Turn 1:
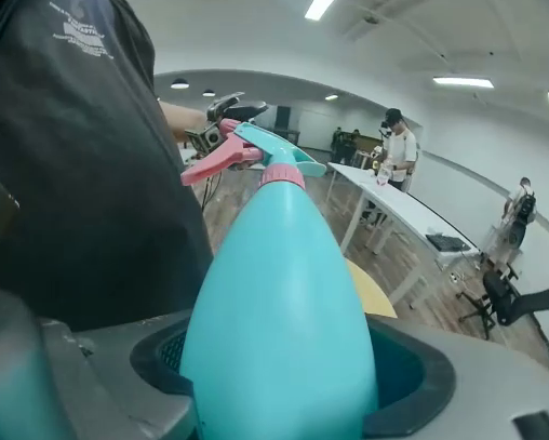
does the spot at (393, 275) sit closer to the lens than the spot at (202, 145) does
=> No
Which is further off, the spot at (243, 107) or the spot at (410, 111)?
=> The spot at (410, 111)
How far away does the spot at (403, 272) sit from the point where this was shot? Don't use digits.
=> One hundred sixty-one centimetres
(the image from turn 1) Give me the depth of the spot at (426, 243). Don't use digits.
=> Seventy-one centimetres
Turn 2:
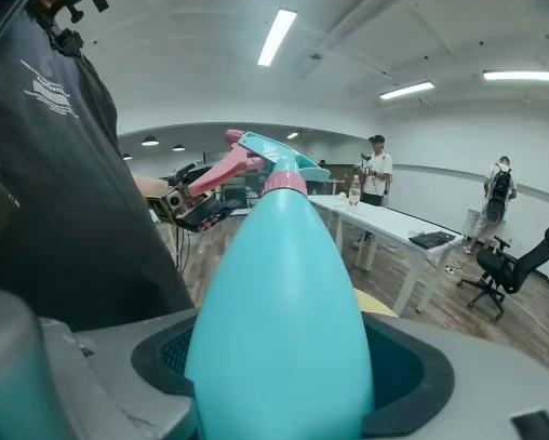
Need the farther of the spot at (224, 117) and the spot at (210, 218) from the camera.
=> The spot at (224, 117)
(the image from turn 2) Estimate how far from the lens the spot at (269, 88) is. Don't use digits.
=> Three hundred thirty-six centimetres
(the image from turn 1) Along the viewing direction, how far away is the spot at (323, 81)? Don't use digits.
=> Three hundred four centimetres
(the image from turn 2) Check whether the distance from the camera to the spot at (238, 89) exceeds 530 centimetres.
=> No
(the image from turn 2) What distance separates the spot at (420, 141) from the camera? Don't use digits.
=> Three hundred thirty-five centimetres
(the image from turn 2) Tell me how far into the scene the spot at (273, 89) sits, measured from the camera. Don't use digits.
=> Three hundred forty centimetres
